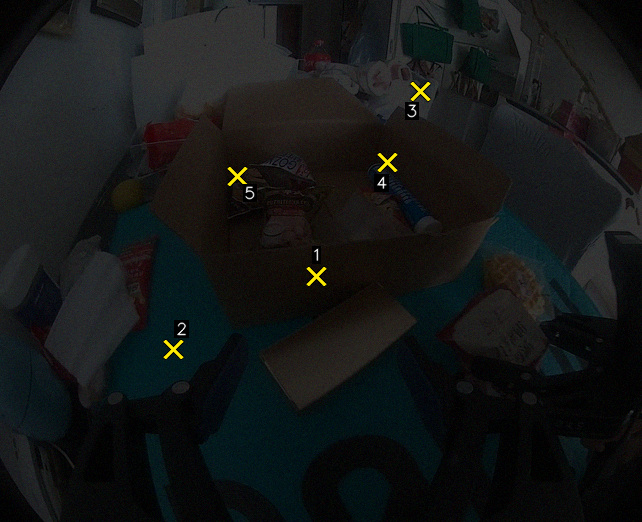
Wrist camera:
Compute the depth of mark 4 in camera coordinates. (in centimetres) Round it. Roughly 33 centimetres
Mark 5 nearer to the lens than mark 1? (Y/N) N
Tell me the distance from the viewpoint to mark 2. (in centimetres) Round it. Roughly 17 centimetres
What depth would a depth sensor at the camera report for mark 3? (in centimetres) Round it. Roughly 46 centimetres
